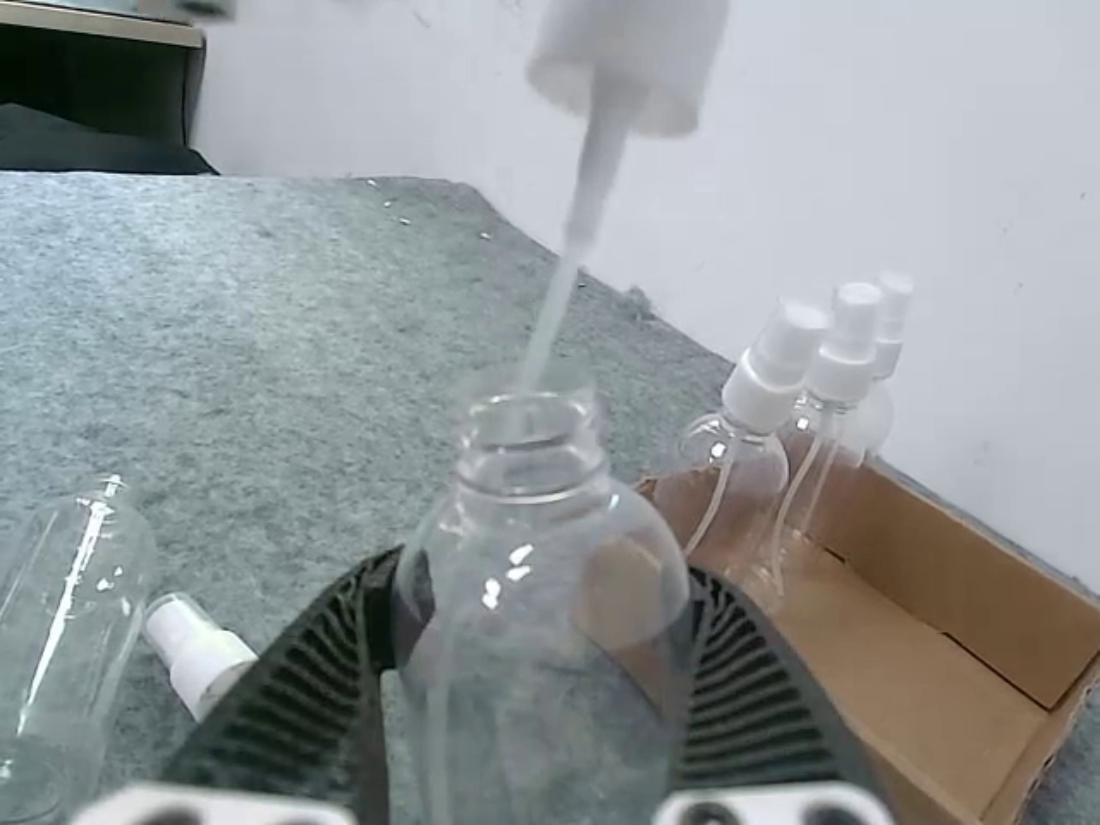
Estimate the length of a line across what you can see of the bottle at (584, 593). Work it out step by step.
Actual size: about 4.1 cm
Opposite edges: (394, 598), (688, 591)
Apparent size = sqrt((688 - 394)^2 + (598 - 591)^2) = 294 px
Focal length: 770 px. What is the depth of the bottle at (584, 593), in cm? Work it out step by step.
Depth = focal length * actual size / apparent size = 770 * 4.1 / 294 = 10.7 cm
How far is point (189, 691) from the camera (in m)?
0.22
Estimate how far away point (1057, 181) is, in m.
0.39
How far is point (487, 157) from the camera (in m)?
0.71
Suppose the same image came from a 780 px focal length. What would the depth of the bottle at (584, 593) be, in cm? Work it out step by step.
Depth = focal length * actual size / apparent size = 780 * 4.1 / 294 = 10.9 cm
